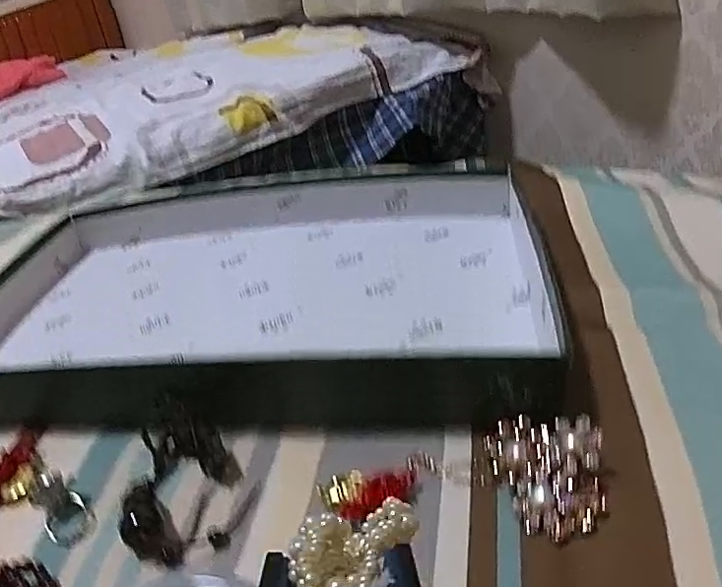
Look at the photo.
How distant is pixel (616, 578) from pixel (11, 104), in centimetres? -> Going straight from pixel (11, 104) to pixel (616, 578) covers 183 cm.
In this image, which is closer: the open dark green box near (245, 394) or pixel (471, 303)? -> In this photo, of the open dark green box near (245, 394) and pixel (471, 303), the one closer to the camera is the open dark green box near (245, 394).
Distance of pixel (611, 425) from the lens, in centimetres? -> The distance between the camera and pixel (611, 425) comes out to 22 cm.
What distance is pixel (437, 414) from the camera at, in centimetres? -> The estimated depth of pixel (437, 414) from the camera is 23 cm.
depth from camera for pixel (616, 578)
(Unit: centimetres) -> Looking through the camera, pixel (616, 578) is about 16 cm away.
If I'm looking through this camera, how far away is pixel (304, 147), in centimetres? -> The distance between the lens and pixel (304, 147) is 94 cm.
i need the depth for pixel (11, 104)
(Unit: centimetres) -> From the viewpoint of this photo, pixel (11, 104) is 148 cm away.
